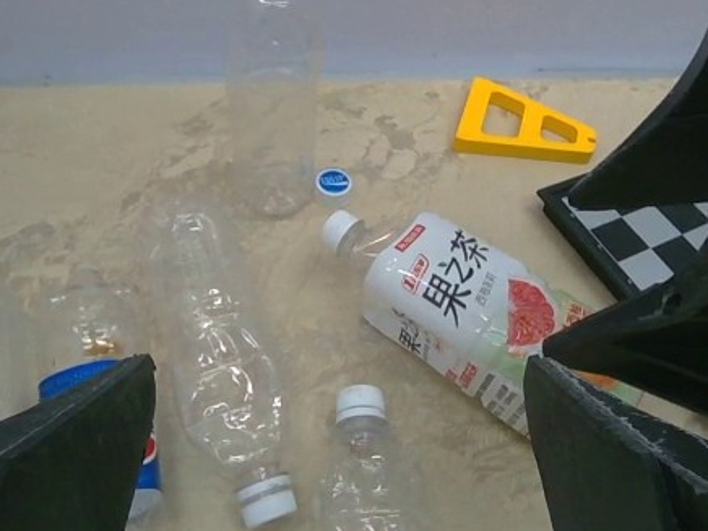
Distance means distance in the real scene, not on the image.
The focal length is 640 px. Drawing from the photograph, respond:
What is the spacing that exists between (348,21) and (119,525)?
554 mm

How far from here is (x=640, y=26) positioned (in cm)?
65.2

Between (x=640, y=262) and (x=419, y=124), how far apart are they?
0.23 metres

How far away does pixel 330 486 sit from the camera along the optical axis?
382 mm

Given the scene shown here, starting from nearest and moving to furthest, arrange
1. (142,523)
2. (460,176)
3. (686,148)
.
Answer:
(686,148) → (142,523) → (460,176)

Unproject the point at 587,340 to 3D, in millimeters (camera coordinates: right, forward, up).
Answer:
(92, 248, -30)

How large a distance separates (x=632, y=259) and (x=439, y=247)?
185 mm

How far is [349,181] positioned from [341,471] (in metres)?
0.23

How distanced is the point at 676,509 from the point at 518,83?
616mm

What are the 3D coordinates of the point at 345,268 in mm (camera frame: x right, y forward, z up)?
(-7, 480, -2)

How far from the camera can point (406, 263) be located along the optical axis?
0.39 metres

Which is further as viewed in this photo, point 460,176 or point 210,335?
point 460,176

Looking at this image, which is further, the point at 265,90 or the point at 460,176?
the point at 460,176

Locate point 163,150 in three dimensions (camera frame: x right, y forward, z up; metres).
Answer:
(-0.161, 0.538, 0.097)

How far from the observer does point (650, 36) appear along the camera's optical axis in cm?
66.3

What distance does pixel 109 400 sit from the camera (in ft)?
0.40

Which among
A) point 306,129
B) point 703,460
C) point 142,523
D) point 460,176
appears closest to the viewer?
point 703,460

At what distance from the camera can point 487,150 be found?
1.858 ft

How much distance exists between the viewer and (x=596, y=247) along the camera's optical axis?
0.49 meters

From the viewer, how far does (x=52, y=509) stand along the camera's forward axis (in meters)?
0.10

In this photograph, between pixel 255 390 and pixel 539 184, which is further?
pixel 539 184

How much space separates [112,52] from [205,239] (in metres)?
0.29

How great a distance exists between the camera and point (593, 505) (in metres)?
0.10
